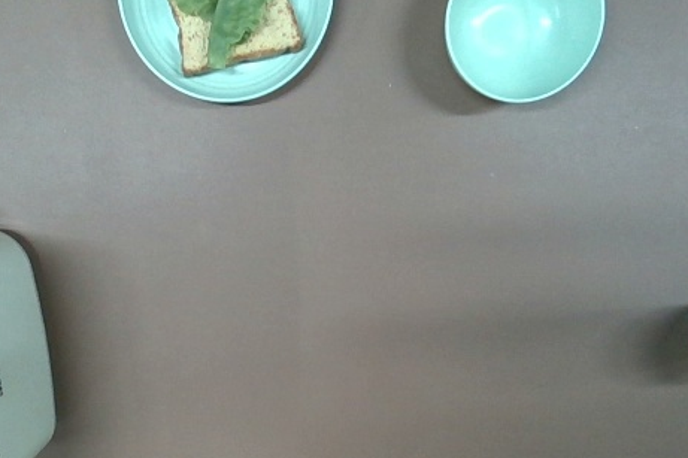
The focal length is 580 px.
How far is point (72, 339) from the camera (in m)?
0.62
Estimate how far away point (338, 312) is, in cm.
60.9
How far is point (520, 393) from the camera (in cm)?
62.3
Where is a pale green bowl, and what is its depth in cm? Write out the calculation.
Position in the image: (527, 3)
Endpoints: (446, 23), (603, 23)
Apparent size = 603 - 446 = 157 px
True size: about 13.5 cm
Distance = focal length * true size / apparent size = 580 * 13.5 / 157 = 49.9 cm
